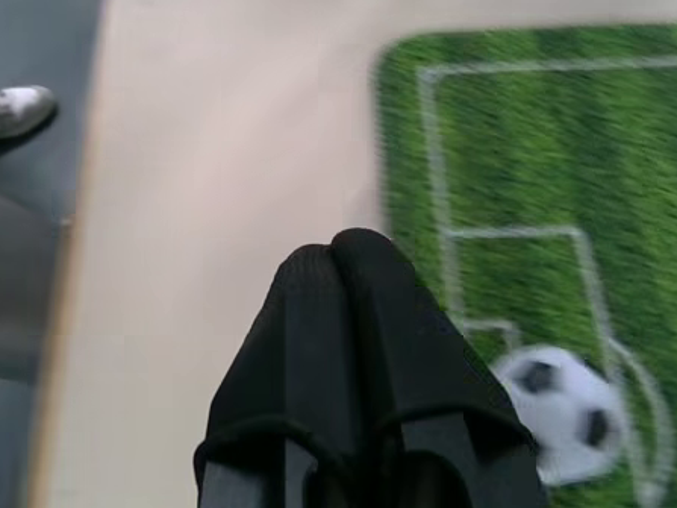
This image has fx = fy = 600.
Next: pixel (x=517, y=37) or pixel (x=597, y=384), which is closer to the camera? pixel (x=597, y=384)
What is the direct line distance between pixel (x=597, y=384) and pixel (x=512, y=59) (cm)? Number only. 8.6
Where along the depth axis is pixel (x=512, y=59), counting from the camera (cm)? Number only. 15.9
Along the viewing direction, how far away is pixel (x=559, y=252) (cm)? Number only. 13.6
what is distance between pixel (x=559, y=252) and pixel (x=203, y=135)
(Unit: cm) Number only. 9.2
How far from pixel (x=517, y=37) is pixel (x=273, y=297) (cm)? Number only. 12.1
